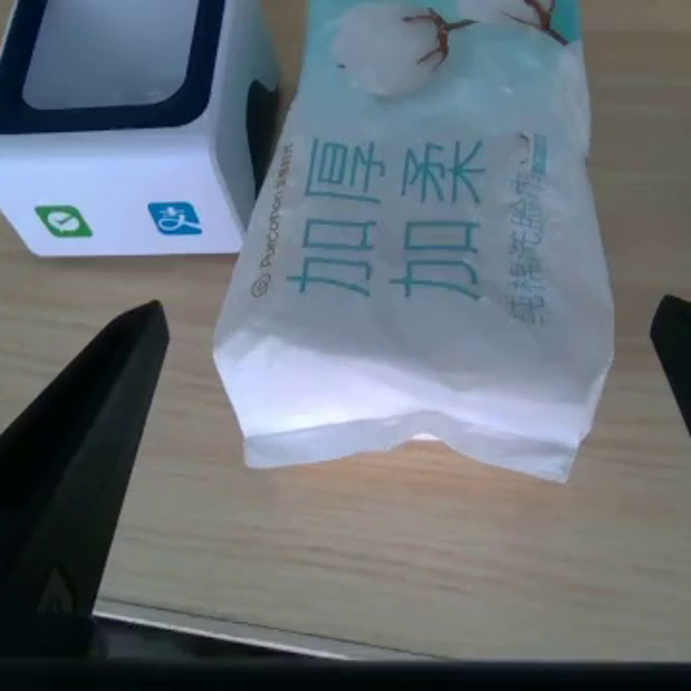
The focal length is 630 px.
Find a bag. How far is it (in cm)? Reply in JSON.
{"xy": [415, 327], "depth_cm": 16.9}
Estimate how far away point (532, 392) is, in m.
0.17
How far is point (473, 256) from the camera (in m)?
0.17
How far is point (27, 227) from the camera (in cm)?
25.2
